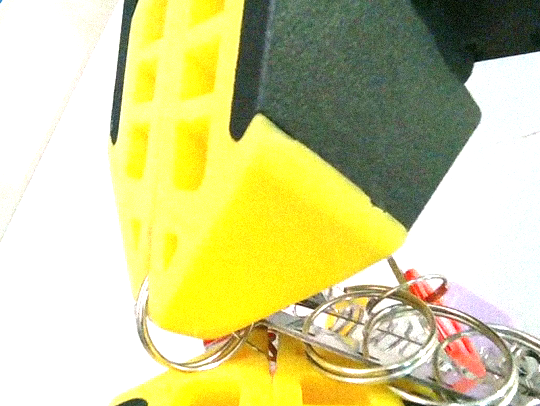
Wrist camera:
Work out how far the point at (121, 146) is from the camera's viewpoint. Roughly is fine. 3 inches.
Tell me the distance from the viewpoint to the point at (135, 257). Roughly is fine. 3 inches.
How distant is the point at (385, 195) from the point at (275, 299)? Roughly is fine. 1 inch.
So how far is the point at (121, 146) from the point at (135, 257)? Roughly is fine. 1 inch.
